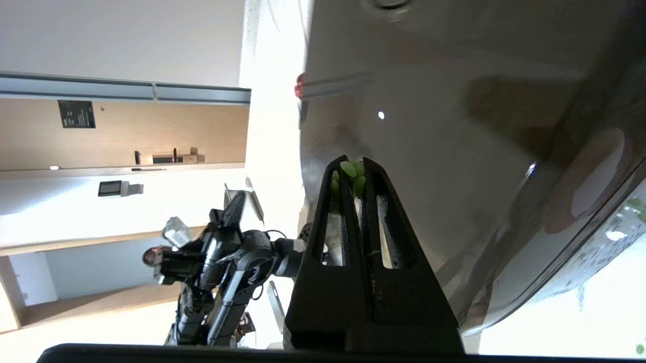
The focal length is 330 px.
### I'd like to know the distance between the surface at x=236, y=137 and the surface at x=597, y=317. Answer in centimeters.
183.7

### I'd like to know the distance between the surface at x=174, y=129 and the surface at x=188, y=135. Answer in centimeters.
7.8

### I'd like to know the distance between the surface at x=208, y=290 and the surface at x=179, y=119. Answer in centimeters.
148.6

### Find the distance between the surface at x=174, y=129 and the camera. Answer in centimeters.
183.3

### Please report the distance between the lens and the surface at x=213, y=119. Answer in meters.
1.873

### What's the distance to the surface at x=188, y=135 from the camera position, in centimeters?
185.6

